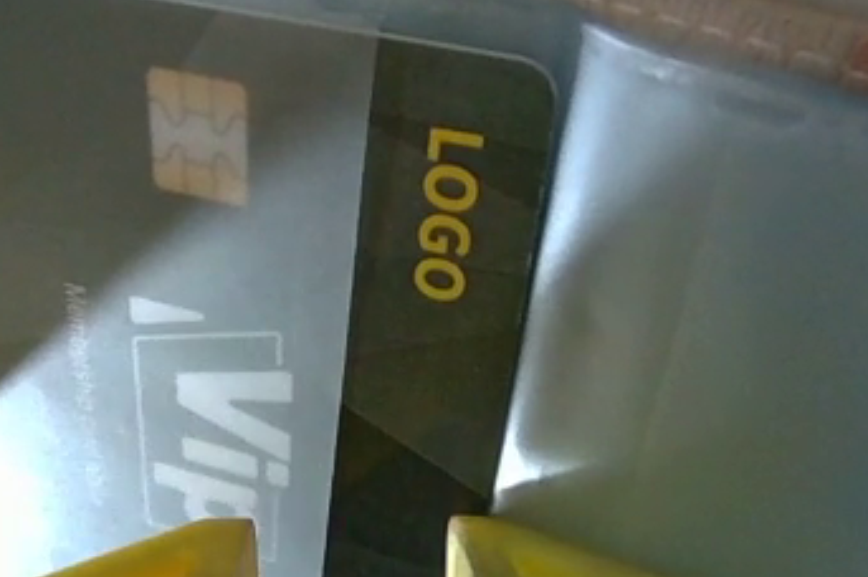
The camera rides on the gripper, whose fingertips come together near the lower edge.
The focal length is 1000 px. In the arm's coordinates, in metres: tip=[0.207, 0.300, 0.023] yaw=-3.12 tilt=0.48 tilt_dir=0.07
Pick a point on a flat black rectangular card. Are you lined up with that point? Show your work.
Flat black rectangular card: pixel (449, 418)
Spot straight below the gripper: (366, 552)
Gap right in the image: about 0.006 m
Gap up in the image: about 0.018 m
Image right, in the arm's axes = (cos(yaw), sin(yaw)) = (cos(-3.12), sin(-3.12)) = (-1.000, -0.022)
Image up, in the arm's axes = (-sin(yaw), cos(yaw)) = (0.022, -1.000)
Move = gap right * image right + gap up * image up = 0.006 * (-1.000, -0.022) + 0.018 * (0.022, -1.000) = (-0.006, -0.018) m
New position = tip + move = (0.207, 0.300) + (-0.006, -0.018) = (0.201, 0.282) m
Length of the move = sqrt((-0.006)^2 + (-0.018)^2) = 0.019 m
Lined up (within 0.02 m)? 0.019 < 0.02, so yes
